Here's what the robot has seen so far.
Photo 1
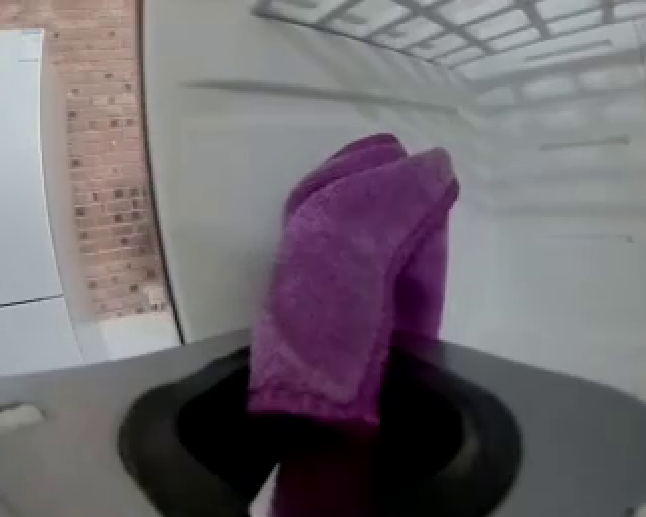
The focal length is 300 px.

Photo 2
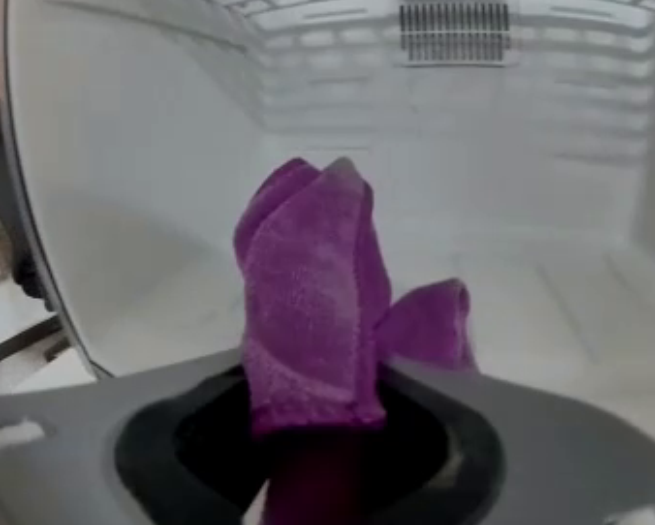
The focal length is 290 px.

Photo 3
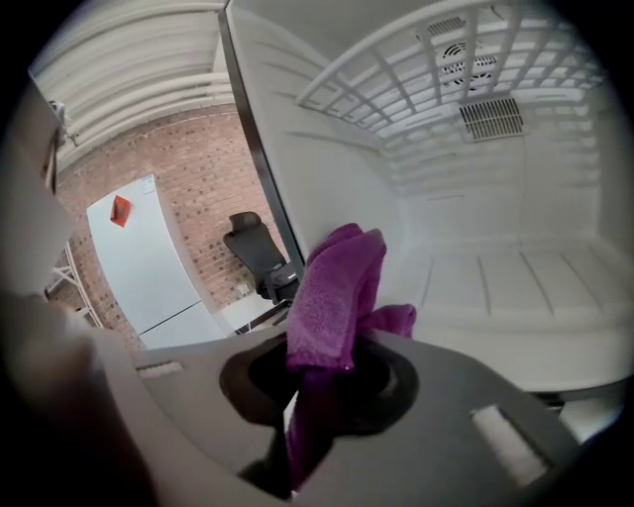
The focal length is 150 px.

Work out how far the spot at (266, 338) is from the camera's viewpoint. 7.8 cm.
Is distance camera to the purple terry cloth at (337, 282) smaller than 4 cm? No.
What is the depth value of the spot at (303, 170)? 10.4 cm.
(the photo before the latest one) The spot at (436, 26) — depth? 17.9 cm.
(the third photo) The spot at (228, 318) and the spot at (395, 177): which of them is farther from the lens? The spot at (228, 318).
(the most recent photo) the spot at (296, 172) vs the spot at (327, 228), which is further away The spot at (327, 228).
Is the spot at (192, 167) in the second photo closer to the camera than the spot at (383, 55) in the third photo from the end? No.
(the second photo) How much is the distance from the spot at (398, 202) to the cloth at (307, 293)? 18.7 cm.
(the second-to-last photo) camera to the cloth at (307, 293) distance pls 8.6 cm.
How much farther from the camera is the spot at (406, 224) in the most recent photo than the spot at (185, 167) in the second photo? 6.1 cm.
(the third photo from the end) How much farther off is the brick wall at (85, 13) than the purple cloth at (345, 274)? 84.4 cm.
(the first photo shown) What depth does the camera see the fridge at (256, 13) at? 8.7 cm.
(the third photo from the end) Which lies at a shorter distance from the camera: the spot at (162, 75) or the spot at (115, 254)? The spot at (162, 75).
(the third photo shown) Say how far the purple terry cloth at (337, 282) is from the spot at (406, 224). 21.4 cm.
